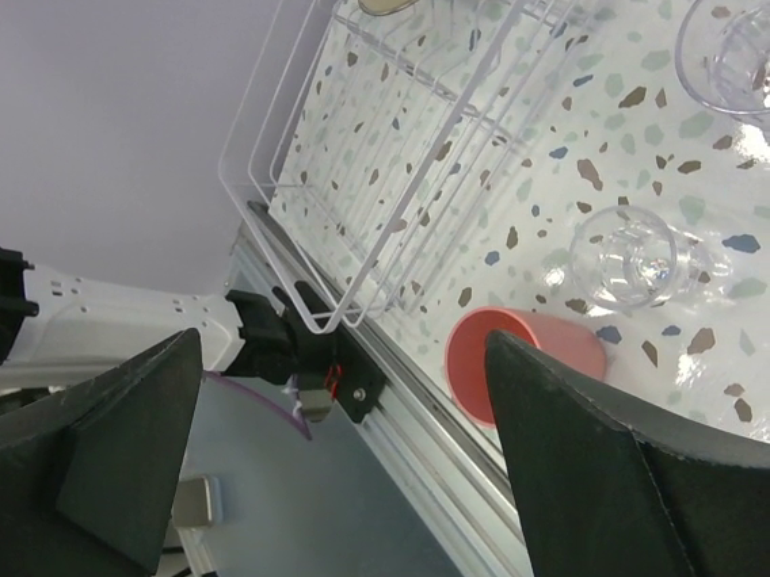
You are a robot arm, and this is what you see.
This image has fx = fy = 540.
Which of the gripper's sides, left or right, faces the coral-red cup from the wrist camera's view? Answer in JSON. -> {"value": "right"}
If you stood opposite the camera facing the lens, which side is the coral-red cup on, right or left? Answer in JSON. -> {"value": "left"}
